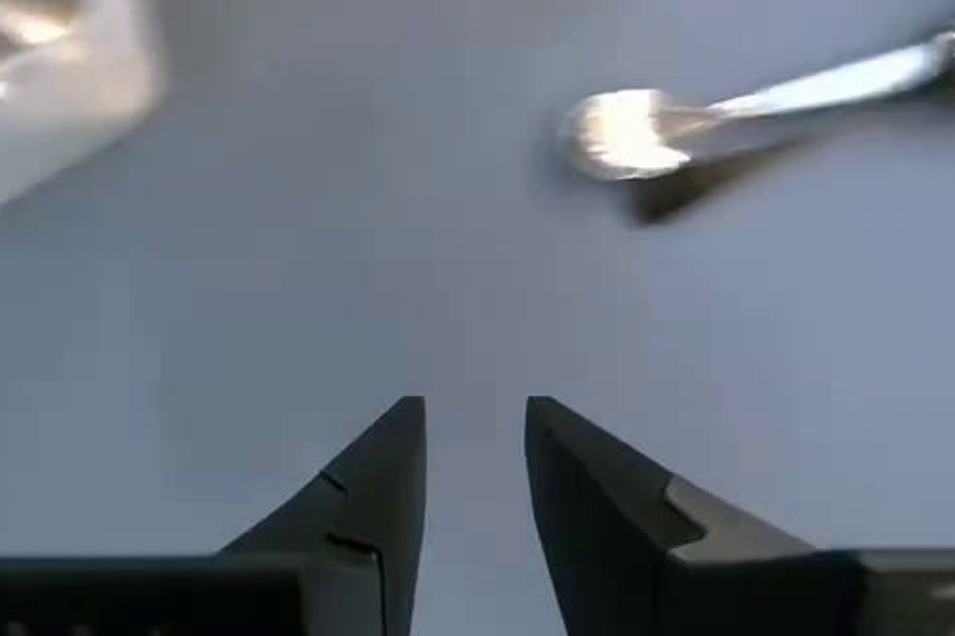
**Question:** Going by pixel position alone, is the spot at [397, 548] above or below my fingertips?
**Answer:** The spot at [397, 548] appears below the fingertips in the picture.

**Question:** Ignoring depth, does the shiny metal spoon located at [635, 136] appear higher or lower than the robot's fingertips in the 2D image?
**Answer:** In the 2D image, the shiny metal spoon located at [635, 136] appears higher than the robot's fingertips.

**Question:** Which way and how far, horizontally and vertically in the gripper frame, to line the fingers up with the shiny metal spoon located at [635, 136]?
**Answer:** You'd move 0.057 meters to the right and 0.044 meters up.

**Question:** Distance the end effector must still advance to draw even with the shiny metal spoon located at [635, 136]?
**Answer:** Close to 0.120 meters.

